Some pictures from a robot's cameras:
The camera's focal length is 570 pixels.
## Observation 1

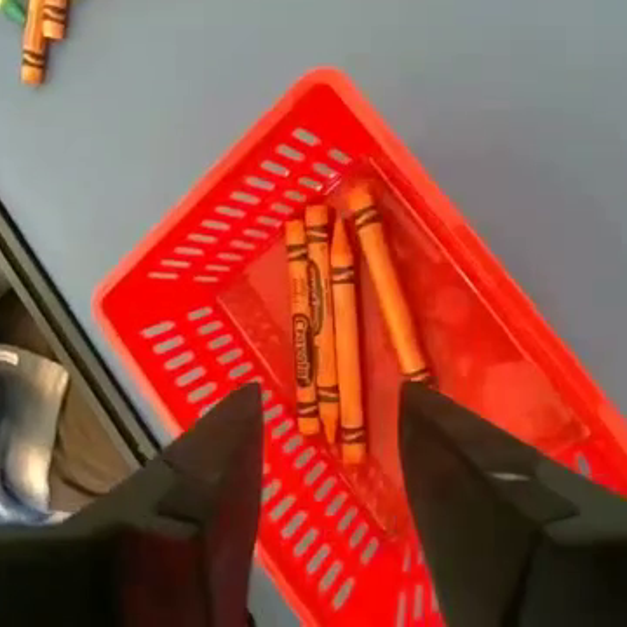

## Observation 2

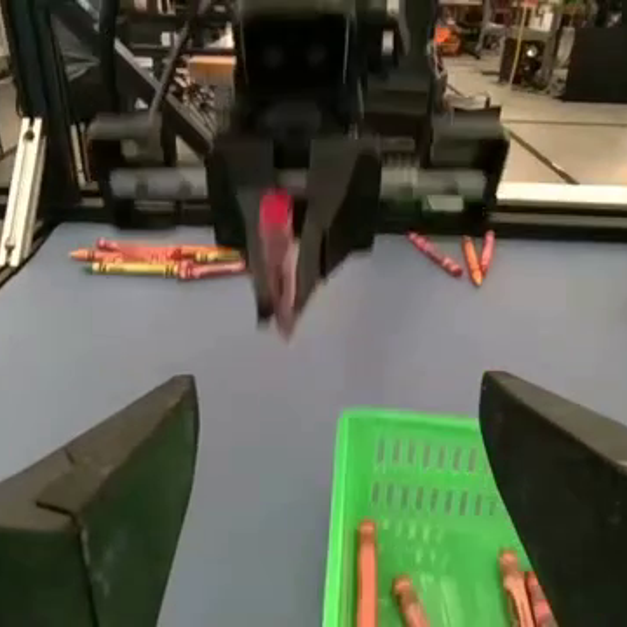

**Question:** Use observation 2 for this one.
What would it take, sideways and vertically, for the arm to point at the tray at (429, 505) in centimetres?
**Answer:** 5.9 centimetres right, 12.8 centimetres down

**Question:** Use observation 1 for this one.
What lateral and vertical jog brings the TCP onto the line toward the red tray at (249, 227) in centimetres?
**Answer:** 2.2 centimetres left, 1.4 centimetres up

